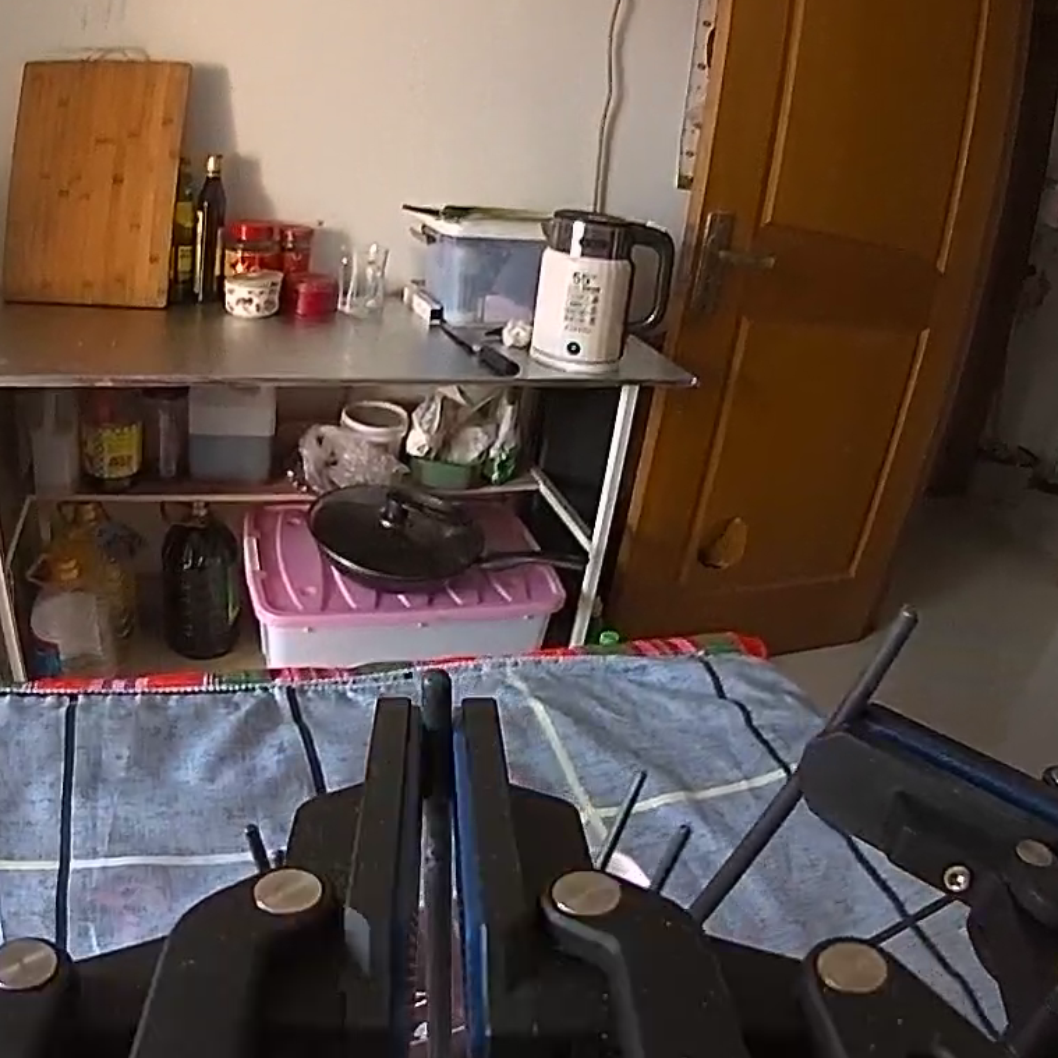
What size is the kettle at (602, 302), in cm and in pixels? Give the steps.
Actual size ≈ 23.8 cm
Edge pixels: (595, 369), (612, 217)
Size in pixels = √((612 - 595)² + (369 - 217)²) = 153 px
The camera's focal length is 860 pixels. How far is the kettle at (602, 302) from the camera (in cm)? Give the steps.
Distance = focal length · actual size / size in pixels = 860 · 23.8 / 153 = 133.8 cm
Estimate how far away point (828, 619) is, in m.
1.913
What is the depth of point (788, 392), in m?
1.567
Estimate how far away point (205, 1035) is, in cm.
6.1
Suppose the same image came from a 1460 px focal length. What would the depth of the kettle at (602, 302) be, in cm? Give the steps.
Distance = focal length · actual size / size in pixels = 1460 · 23.8 / 153 = 227.1 cm
